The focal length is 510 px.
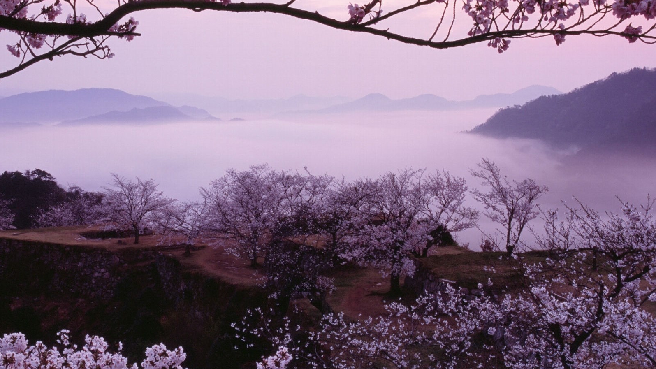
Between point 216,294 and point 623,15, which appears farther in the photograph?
point 216,294

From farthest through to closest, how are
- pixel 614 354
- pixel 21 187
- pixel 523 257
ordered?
pixel 21 187 → pixel 523 257 → pixel 614 354

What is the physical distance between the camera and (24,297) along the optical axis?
2804cm

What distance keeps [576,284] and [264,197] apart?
17536 millimetres

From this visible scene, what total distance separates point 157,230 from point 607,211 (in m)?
26.5

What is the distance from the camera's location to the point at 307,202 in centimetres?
2811

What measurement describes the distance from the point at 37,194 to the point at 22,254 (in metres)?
24.6

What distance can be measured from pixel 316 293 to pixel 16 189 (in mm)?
43642

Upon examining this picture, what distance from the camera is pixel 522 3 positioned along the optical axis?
4.25 metres

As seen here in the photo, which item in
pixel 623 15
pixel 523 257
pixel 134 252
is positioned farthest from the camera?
pixel 134 252

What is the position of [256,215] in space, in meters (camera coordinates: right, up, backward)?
(-3.91, -1.70, -27.03)

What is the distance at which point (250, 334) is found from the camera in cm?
1882

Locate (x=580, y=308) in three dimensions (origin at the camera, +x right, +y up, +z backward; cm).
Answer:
(450, -227, -977)

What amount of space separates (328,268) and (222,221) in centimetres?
664

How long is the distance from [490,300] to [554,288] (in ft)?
10.0

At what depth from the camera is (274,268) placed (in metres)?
21.9

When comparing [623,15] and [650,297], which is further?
[650,297]

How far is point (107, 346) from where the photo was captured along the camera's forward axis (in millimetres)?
6659

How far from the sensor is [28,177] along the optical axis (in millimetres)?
51892

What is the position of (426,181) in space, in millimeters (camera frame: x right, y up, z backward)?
(5254, 104, -28927)

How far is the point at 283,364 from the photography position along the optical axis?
7.92 m

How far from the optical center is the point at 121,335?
2410cm

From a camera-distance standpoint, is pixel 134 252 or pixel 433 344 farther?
pixel 134 252
